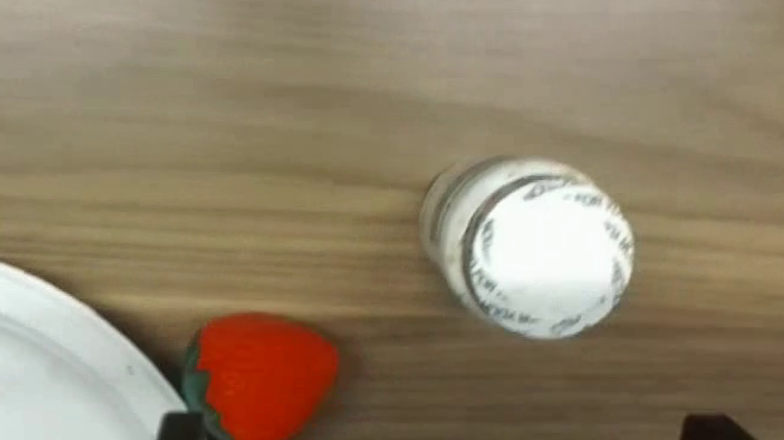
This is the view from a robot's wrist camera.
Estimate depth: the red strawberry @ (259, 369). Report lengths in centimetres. 26.7 centimetres
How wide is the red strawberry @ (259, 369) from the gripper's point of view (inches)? 1.7 inches
